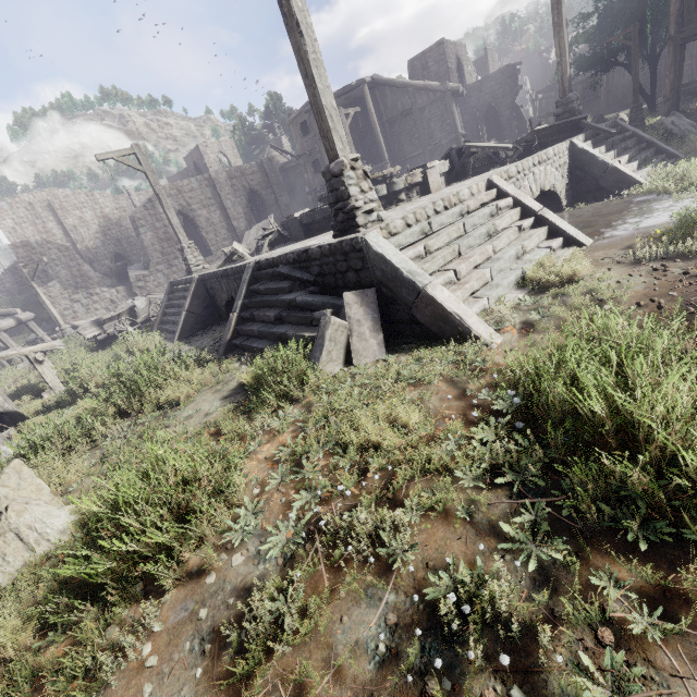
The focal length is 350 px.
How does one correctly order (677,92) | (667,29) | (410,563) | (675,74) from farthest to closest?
(667,29), (677,92), (675,74), (410,563)

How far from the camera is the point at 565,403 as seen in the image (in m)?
2.81

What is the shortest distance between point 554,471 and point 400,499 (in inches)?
44.7

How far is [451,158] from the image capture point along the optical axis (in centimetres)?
1325

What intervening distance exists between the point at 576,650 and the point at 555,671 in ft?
0.52

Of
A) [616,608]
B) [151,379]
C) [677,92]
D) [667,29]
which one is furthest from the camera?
[667,29]

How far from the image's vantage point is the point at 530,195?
8164 millimetres

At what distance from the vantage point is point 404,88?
25.7m

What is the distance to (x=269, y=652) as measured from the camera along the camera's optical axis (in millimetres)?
2004

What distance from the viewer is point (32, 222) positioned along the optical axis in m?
36.6

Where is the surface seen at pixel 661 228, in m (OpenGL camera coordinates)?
(5.30, 2.04, -5.90)

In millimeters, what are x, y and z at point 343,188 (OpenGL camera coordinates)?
(-81, 2643, -5773)

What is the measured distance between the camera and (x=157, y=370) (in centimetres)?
672

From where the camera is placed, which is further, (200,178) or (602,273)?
(200,178)

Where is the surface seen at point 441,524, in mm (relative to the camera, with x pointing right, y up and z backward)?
(632, -1194, -2365)

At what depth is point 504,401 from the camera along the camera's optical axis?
10.5 feet

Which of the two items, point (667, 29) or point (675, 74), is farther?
point (667, 29)

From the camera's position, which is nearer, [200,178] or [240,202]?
[200,178]

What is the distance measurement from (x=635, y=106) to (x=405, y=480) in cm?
2636

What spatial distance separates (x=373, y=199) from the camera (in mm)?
6059

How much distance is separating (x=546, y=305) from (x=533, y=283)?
695mm

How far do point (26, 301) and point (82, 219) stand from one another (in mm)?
14204

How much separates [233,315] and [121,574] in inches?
228
